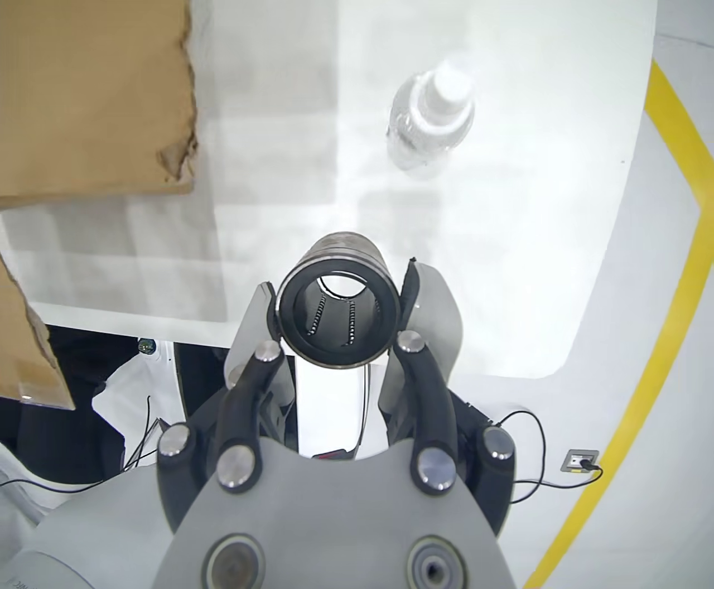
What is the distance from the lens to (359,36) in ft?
0.627

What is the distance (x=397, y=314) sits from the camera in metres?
0.094

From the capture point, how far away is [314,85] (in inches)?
8.13

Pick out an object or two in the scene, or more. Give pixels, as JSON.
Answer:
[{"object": "sleeve", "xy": [340, 247]}]

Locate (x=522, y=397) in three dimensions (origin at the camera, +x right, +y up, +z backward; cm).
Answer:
(61.2, -40.9, -89.2)

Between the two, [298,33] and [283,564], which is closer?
[283,564]

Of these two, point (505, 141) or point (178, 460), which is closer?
point (178, 460)

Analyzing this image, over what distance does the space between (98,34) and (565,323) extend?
352mm

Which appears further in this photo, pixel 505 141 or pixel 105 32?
pixel 505 141

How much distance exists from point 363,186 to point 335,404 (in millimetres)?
541

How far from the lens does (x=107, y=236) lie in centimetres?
27.9

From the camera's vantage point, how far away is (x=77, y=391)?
56.1 cm

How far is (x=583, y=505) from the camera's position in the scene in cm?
100.3

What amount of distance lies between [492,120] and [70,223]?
43.6 cm

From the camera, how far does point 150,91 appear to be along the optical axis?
7.8cm

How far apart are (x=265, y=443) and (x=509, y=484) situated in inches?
2.44

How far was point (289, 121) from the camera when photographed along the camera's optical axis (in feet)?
0.716

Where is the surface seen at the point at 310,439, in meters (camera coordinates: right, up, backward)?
(-0.094, -0.397, -0.657)
